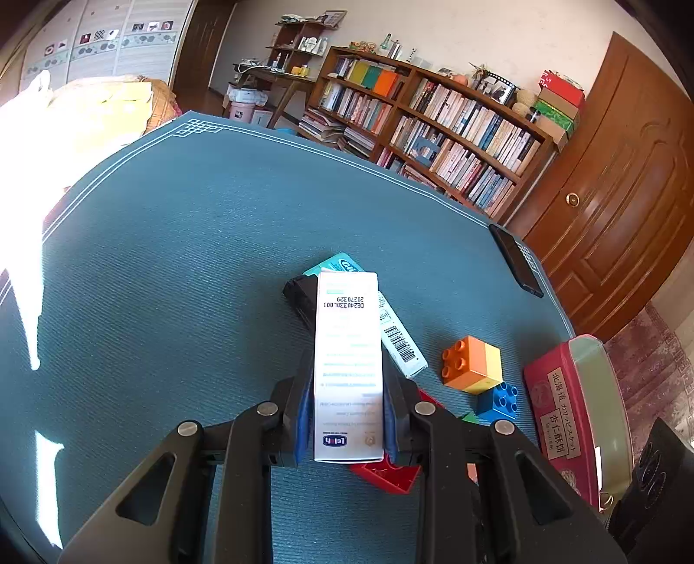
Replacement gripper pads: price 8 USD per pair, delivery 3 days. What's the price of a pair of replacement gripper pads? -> 8 USD per pair
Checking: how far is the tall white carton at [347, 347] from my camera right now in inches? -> 3.8 inches.
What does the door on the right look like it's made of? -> It looks like it's made of wood.
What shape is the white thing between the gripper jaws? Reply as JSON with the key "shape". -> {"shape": "rectangular box"}
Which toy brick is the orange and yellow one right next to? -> It's next to the blue toy brick.
